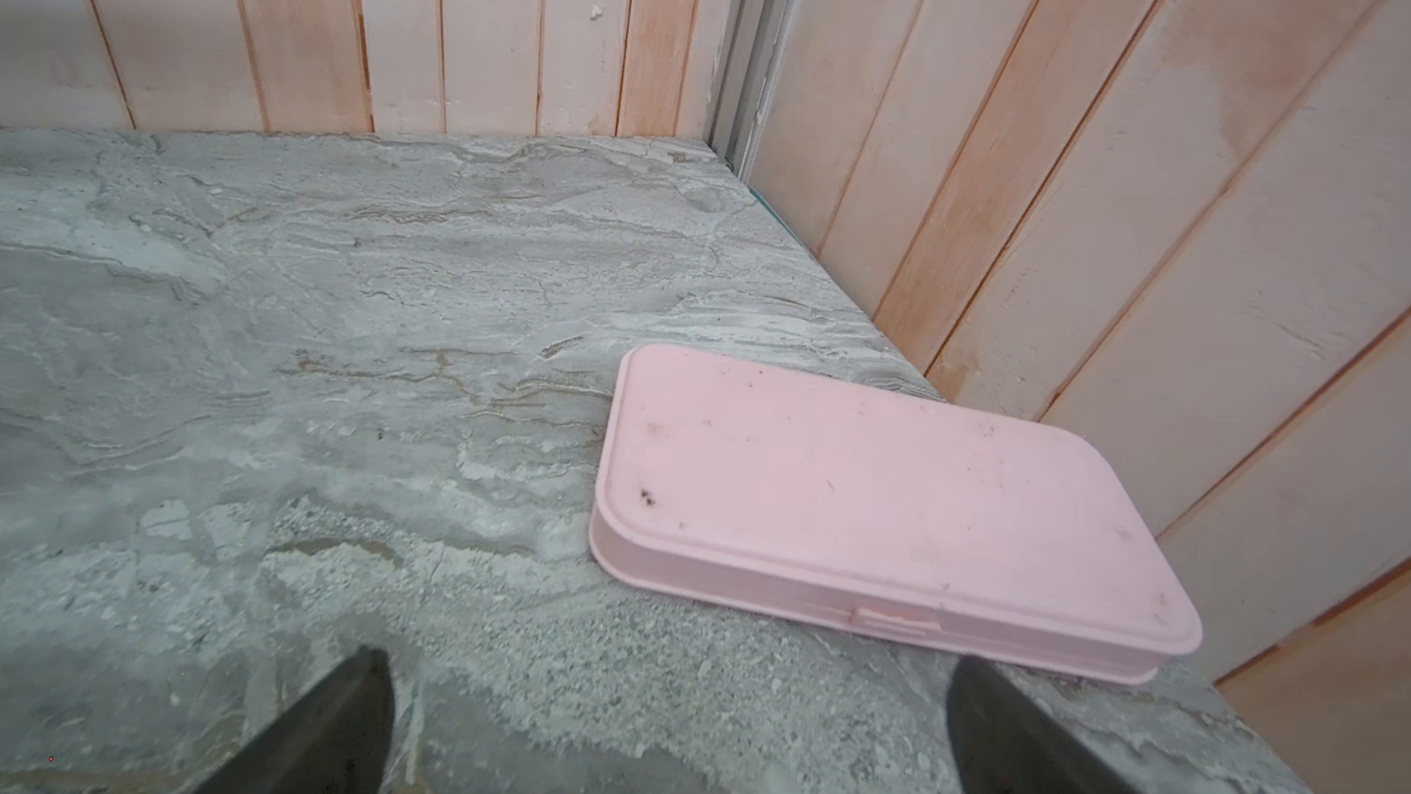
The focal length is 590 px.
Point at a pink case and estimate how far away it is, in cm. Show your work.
Position in the image: (799, 496)
Edges: (602, 454), (1175, 576)
Apparent size = sqrt((1175 - 602)^2 + (576 - 454)^2) = 586 px
Actual size ≈ 20.7 cm
Distance = focal length * actual size / apparent size = 590 * 20.7 / 586 = 20.8 cm
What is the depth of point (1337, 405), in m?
0.218
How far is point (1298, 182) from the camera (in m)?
0.222
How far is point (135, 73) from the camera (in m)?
0.357
